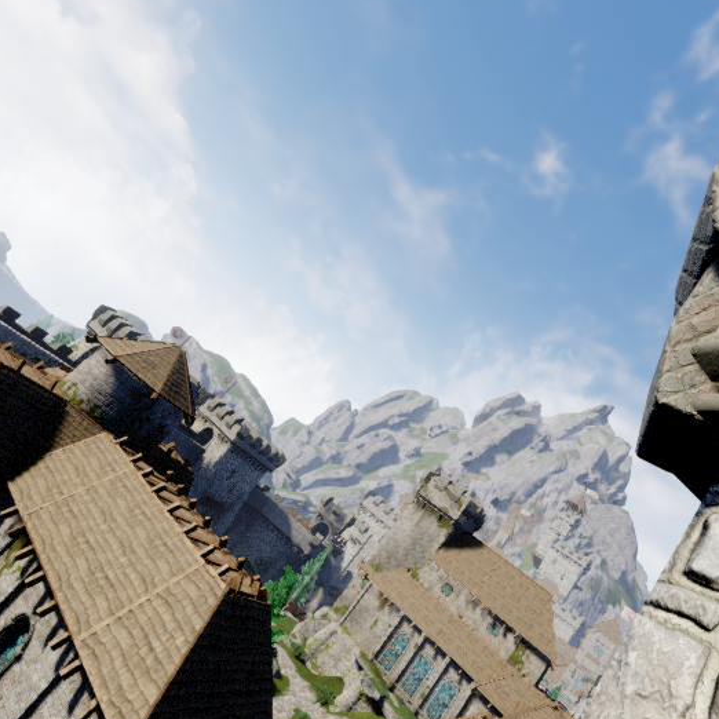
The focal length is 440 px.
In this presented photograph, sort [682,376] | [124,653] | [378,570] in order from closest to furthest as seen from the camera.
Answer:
[682,376]
[124,653]
[378,570]

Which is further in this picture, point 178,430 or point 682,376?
point 178,430

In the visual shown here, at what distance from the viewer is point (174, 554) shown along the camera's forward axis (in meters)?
14.9

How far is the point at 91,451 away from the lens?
1905 centimetres

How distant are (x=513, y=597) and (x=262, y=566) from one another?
4031 cm

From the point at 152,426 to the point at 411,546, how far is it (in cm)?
3906

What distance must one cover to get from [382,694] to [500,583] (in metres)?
17.5

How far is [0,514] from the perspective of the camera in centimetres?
1607

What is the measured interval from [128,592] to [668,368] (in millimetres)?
15917

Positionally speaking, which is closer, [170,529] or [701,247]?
[701,247]

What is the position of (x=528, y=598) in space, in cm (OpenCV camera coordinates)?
(1823, 2600, 4577)

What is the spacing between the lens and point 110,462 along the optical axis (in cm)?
1851

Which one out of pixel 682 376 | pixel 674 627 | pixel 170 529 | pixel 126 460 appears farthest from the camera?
pixel 126 460

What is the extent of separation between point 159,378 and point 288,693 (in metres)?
30.8

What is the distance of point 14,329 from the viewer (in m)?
41.3

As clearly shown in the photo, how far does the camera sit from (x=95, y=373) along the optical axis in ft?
68.8

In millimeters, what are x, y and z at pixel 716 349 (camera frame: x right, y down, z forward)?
(2248, -52, 2719)

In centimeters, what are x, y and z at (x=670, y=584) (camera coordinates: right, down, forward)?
(182, 133, 246)

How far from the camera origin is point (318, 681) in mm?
41045

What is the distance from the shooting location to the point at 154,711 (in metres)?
11.0

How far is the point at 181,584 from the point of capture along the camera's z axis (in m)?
13.9

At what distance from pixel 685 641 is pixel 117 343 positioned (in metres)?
24.3
